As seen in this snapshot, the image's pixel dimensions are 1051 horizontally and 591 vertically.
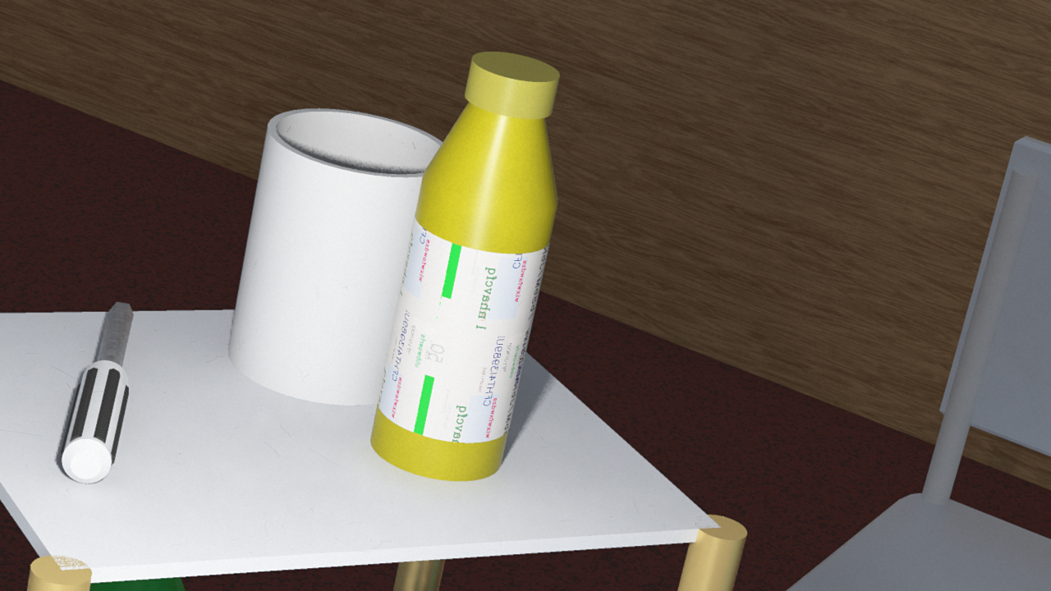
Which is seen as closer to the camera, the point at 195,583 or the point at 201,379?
the point at 201,379

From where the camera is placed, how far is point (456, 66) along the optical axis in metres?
4.440

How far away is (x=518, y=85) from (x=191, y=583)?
8.111 ft

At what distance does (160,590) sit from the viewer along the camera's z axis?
1.402 metres

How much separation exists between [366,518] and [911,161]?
3262mm

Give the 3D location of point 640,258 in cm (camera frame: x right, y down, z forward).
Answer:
(18.2, -5.9, 435.9)

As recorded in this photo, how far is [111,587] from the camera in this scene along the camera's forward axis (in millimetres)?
1402

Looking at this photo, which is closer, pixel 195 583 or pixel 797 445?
pixel 195 583

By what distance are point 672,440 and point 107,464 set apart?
313.7 cm

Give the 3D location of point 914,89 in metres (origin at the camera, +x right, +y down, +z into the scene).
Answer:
(0.574, -0.305, 4.075)

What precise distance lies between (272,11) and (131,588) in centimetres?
325.5

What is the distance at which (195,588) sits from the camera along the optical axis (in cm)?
330.3

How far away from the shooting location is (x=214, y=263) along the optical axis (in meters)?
4.288

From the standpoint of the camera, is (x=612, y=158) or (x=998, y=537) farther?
(x=612, y=158)

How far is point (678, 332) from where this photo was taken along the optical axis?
4357 mm

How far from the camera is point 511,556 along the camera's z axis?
3.552m

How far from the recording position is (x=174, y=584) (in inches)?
55.52
